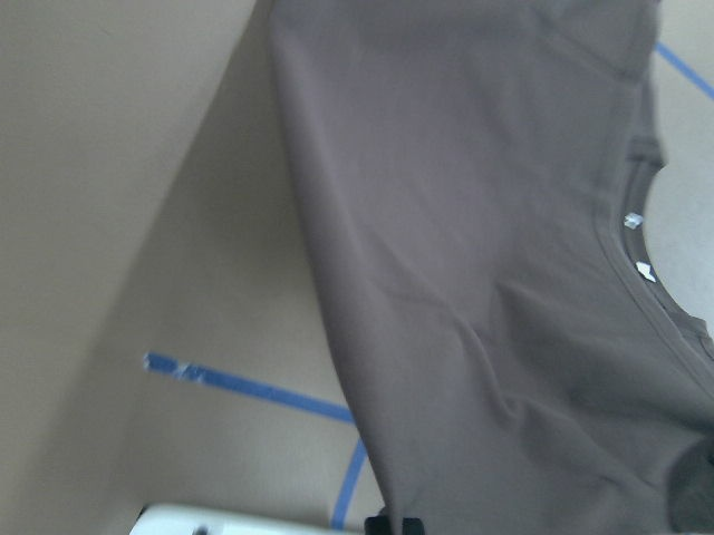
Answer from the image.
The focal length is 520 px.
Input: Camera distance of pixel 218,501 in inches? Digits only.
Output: 12.8
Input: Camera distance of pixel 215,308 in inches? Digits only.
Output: 12.6
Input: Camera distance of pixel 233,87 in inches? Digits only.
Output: 12.6
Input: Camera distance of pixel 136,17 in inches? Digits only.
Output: 11.6
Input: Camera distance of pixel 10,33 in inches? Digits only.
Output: 10.6
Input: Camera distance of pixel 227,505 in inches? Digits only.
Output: 12.9
